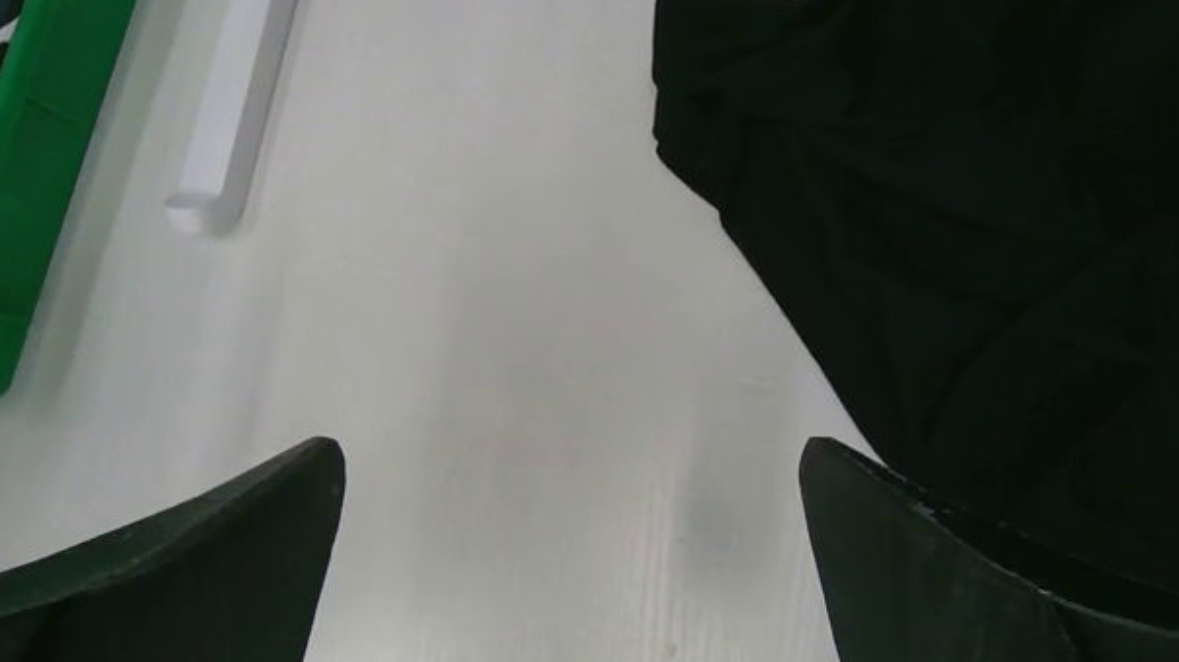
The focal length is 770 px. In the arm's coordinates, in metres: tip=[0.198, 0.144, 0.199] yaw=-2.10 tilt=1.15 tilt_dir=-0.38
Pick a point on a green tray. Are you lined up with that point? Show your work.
Green tray: pixel (26, 161)
Spot straight below the gripper: (706, 504)
Gap right in the image ≈ -0.375 m
Gap up in the image ≈ 0.192 m
Image right, in the arm's axes = (cos(yaw), sin(yaw)) = (cos(-2.10), sin(-2.10)) = (-0.505, -0.863)
Image up, in the arm's axes = (-sin(yaw), cos(yaw)) = (0.863, -0.505)
Move = gap right × image right + gap up × image up = -0.375 × (-0.505, -0.863) + 0.192 × (0.863, -0.505) = (0.355, 0.227) m
Target = tip + move = (0.198, 0.144) + (0.355, 0.227) = (0.553, 0.371) m
Distance to move = √(0.355² + 0.227²) = 0.421 m
Lined up (within 0.02 m)? 0.421 ≥ 0.02, so no
